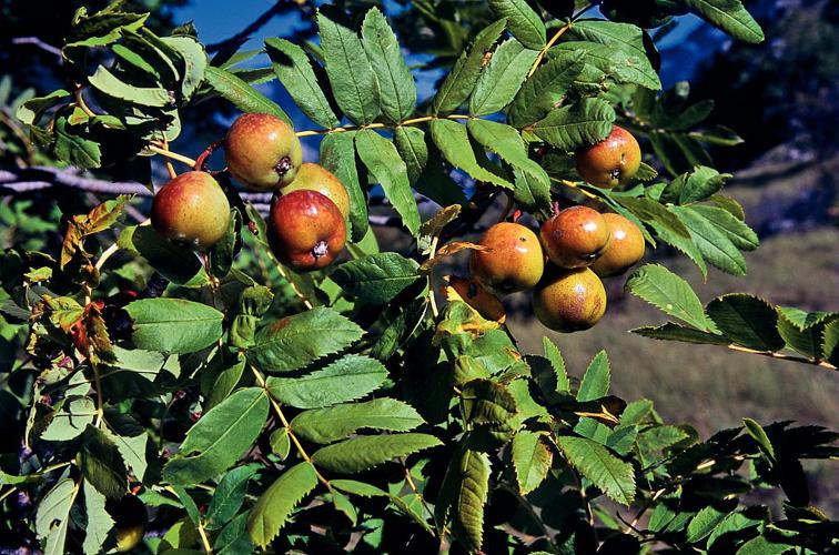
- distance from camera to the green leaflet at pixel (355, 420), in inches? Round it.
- Approximately 14in.
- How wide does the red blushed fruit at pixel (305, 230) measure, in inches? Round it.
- Approximately 1in.
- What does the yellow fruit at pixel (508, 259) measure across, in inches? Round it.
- Approximately 1in.
